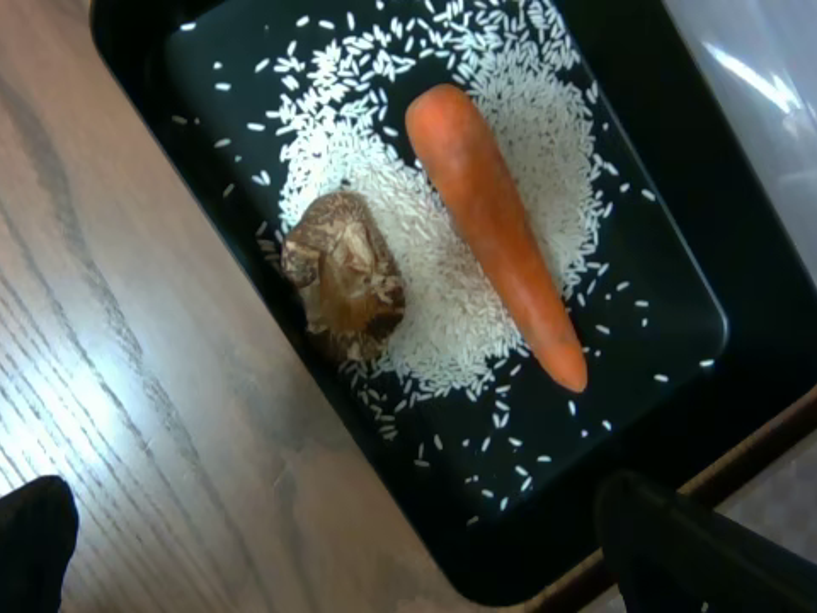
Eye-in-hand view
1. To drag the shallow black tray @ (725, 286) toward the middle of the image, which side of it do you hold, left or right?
left
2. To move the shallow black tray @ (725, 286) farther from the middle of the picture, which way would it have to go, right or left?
right
